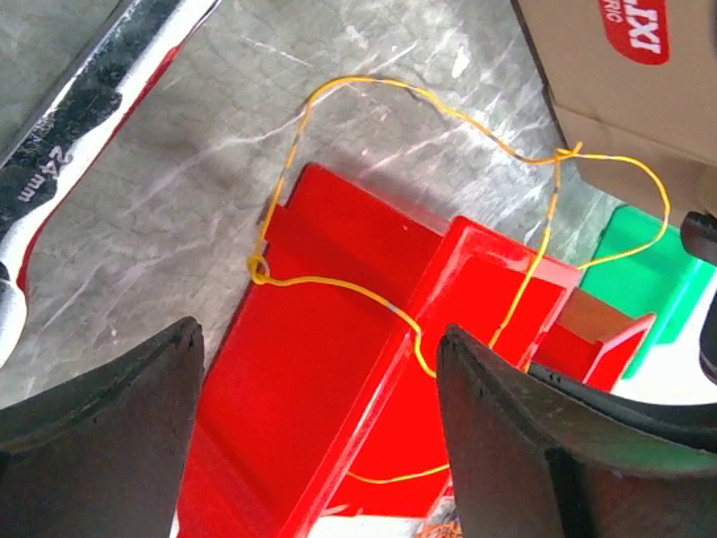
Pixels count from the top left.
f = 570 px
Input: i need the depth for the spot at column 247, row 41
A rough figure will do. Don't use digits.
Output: Seven inches
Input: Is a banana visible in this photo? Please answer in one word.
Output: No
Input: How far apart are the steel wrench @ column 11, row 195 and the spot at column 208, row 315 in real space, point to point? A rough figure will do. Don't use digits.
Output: Four inches
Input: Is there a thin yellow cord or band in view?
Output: Yes, a thin yellow one.
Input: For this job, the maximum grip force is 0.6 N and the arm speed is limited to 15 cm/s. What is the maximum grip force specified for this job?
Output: 0.6 N
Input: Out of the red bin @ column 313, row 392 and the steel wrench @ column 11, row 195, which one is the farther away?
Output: The red bin
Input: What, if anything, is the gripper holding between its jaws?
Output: The gripper's jaws are apart and do not appear to be holding anything.
